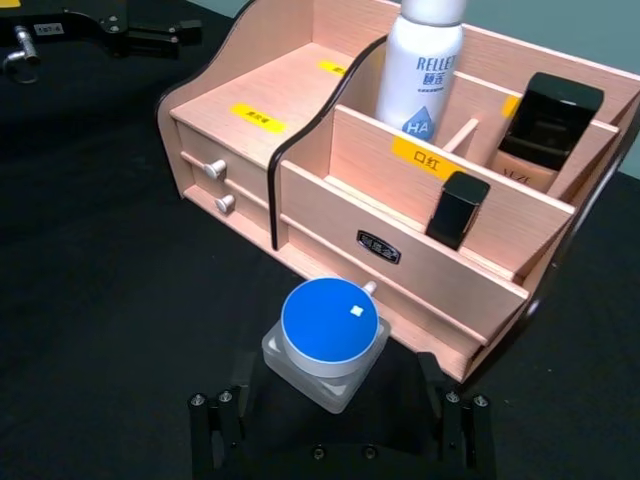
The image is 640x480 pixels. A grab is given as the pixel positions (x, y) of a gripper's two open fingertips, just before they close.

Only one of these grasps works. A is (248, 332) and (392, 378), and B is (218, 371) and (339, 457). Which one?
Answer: A

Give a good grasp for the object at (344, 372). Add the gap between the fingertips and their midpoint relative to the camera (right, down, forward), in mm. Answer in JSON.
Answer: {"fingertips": [[274, 307], [385, 380]], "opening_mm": 80, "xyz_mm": [6, 61, 237]}

